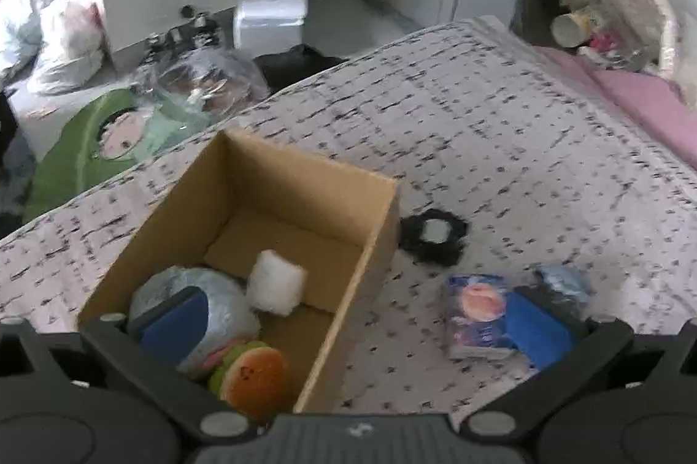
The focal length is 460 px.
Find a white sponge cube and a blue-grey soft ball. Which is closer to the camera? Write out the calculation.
White sponge cube: at (276, 281), depth ≈ 33.0 cm
Blue-grey soft ball: at (223, 294), depth ≈ 29.1 cm
Depths: 29.1 < 33.0
Closer: blue-grey soft ball
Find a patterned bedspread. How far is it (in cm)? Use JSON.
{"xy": [518, 153], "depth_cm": 48.3}
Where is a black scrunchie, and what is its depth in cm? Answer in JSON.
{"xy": [434, 238], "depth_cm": 39.1}
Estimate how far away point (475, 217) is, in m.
0.43
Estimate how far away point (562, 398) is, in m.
0.06
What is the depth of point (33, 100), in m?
1.12
